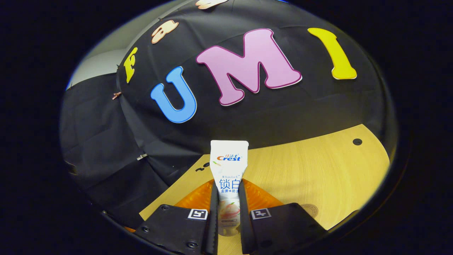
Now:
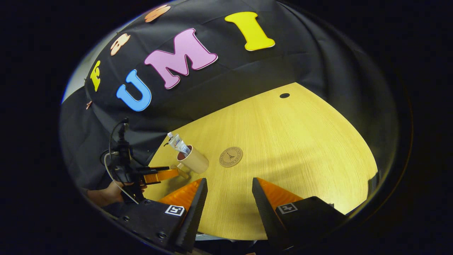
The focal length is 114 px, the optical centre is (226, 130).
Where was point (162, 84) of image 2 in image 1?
[216, 96]
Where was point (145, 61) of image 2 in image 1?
[198, 59]
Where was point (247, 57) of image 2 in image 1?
[332, 86]
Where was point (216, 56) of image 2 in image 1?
[299, 76]
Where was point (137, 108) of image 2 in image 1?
[174, 119]
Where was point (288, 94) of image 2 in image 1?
[360, 140]
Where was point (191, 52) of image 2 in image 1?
[268, 61]
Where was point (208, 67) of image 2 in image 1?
[287, 89]
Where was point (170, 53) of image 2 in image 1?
[237, 55]
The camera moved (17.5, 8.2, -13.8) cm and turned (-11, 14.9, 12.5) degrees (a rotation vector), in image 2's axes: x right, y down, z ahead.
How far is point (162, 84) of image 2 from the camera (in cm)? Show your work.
In image 1: (216, 96)
Lens distortion: too large to triangulate
Estimated depth ≈ 54.2 cm
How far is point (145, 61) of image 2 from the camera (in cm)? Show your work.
In image 1: (198, 59)
Lens distortion: too large to triangulate
Estimated depth ≈ 40.1 cm
